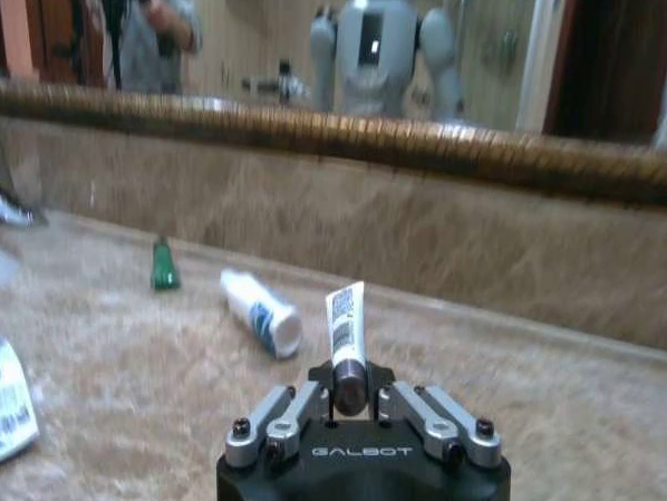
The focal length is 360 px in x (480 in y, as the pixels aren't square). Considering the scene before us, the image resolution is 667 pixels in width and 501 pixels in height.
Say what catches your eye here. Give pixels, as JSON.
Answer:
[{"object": "white tube", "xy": [347, 325]}]

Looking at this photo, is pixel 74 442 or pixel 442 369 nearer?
pixel 74 442

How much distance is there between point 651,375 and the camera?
39.6cm

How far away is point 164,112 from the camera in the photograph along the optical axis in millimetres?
570

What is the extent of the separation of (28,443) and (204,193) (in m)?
0.38

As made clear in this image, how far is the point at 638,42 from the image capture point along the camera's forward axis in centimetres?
119.2

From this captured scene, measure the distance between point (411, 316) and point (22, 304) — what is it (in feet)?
1.48

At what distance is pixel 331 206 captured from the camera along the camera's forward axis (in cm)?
52.8

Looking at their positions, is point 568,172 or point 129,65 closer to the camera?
point 568,172

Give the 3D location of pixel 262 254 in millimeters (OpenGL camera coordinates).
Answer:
(-112, -6, -573)

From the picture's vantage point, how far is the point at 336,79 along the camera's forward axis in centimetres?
128.6

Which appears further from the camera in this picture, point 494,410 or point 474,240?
point 474,240

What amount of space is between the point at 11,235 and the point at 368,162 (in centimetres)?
57.5

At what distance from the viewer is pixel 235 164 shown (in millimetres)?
561

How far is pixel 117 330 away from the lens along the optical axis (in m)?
0.37

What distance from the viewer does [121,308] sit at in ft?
1.35

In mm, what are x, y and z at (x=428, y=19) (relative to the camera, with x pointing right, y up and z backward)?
(305, 554, -1176)

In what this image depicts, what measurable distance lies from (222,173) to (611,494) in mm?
535
